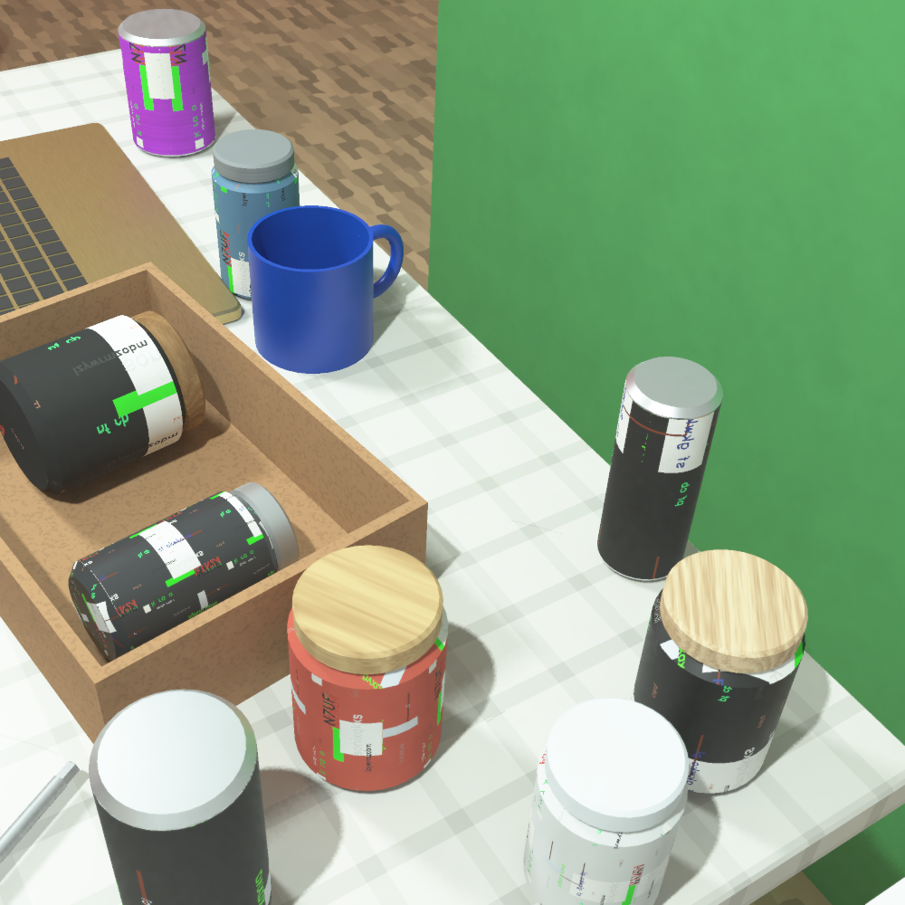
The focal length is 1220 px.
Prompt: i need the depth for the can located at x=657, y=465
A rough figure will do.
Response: approximately 67 cm

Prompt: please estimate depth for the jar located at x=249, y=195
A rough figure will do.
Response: approximately 87 cm

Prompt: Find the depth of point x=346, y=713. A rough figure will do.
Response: approximately 57 cm

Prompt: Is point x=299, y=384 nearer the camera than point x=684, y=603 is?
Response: no

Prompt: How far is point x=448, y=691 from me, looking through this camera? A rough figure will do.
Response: approximately 66 cm

